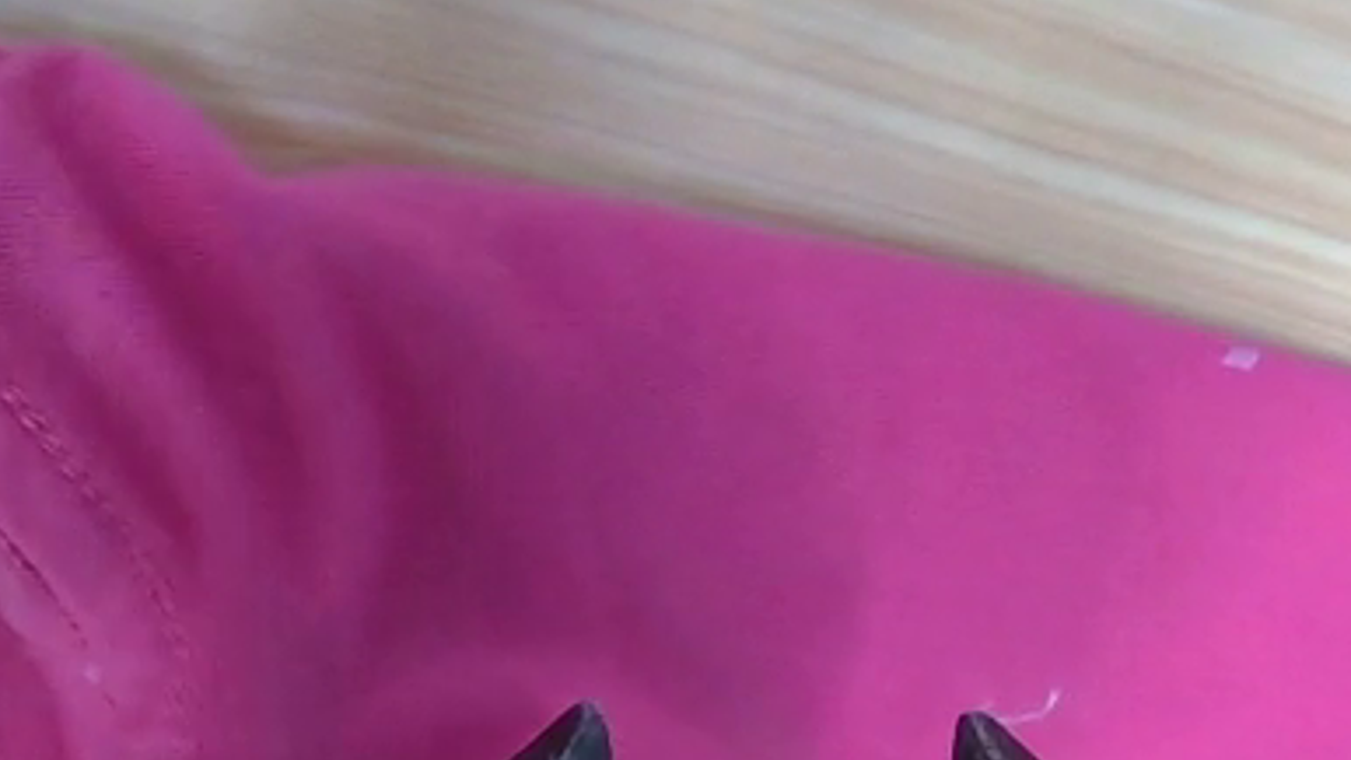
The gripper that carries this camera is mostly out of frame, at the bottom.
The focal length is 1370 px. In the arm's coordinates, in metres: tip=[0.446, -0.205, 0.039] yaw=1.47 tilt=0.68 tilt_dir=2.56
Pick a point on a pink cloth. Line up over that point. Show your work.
Pink cloth: at (253, 495)
Spot straight below the gripper: (712, 683)
Gap right in the picture ≈ -0.051 m
Gap up in the picture ≈ 0.029 m
Picture right, in the arm's axes = (cos(yaw), sin(yaw)) = (cos(1.47), sin(1.47)) = (0.101, 0.995)
Picture up, in the arm's axes = (-sin(yaw), cos(yaw)) = (-0.995, 0.101)
Move = gap right * picture right + gap up * picture up = -0.051 * (0.101, 0.995) + 0.029 * (-0.995, 0.101) = (-0.034, -0.048) m
New position = tip + move = (0.446, -0.205) + (-0.034, -0.048) = (0.412, -0.253) m
Distance to move = sqrt((-0.034)^2 + (-0.048)^2) = 0.059 m
Already lined up (within 0.02 m)? 0.059 >= 0.02, so no
